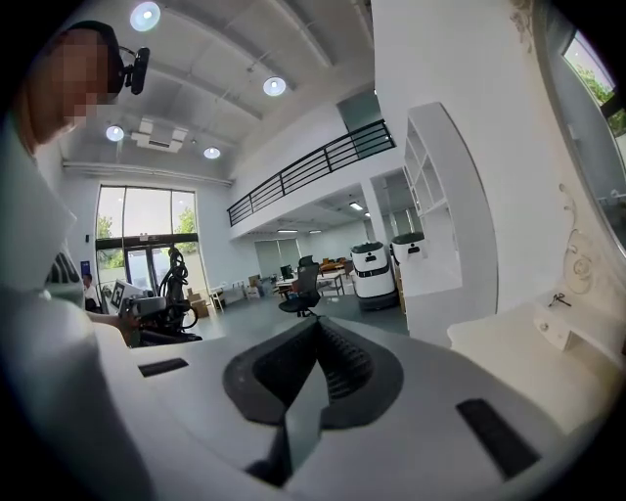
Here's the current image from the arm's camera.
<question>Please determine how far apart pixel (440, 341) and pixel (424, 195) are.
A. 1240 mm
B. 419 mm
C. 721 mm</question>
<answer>A</answer>
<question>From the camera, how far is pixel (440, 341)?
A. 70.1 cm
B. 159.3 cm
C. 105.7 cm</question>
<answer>A</answer>
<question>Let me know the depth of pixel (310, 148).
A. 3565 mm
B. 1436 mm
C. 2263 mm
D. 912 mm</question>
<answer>A</answer>
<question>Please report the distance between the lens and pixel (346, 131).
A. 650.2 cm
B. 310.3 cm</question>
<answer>B</answer>
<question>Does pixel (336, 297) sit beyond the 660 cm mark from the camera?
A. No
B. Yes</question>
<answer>A</answer>
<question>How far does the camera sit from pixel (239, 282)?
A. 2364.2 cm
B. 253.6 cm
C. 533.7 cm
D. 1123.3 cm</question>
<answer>C</answer>
